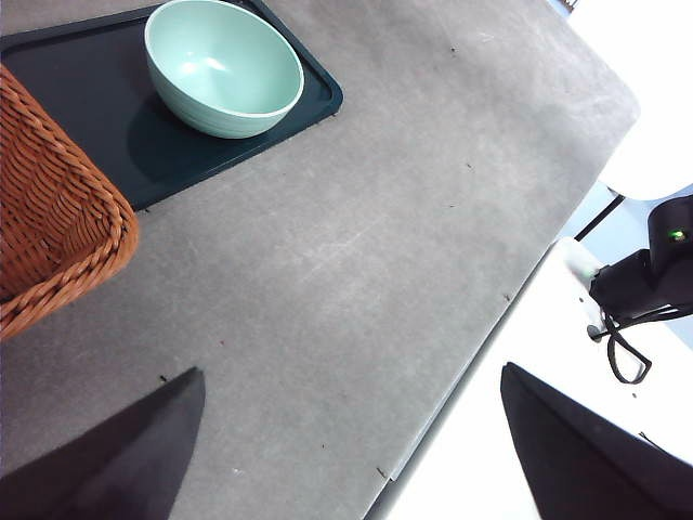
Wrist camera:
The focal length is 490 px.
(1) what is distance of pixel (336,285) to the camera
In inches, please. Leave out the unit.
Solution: 15.7
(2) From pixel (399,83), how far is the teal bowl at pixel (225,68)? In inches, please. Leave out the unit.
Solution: 8.4
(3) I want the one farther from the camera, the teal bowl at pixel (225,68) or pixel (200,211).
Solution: teal bowl at pixel (225,68)
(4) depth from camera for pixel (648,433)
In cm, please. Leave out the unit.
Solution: 48.0
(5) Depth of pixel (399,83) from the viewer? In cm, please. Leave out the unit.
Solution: 56.9
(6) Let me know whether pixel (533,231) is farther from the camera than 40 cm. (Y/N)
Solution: Y
